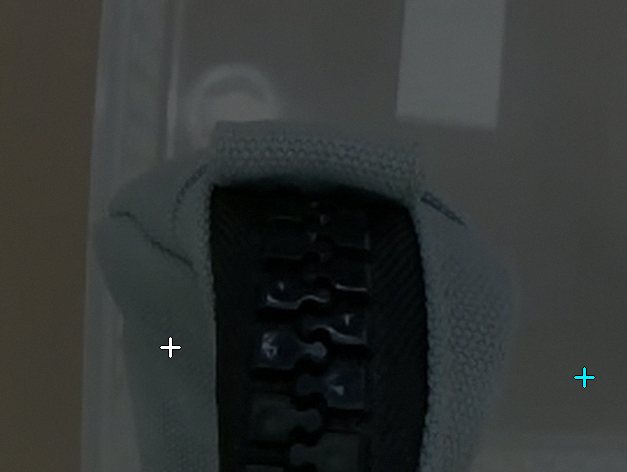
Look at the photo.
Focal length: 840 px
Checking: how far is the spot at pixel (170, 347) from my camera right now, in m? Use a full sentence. The z-distance from the camera to the spot at pixel (170, 347) is 0.126 meters.
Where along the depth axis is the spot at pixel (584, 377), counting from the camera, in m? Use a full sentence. The spot at pixel (584, 377) lies at roughly 0.296 meters from the camera.
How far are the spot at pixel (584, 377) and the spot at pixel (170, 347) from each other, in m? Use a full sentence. A straight line from the spot at pixel (584, 377) to the spot at pixel (170, 347) would be 0.211 meters long.
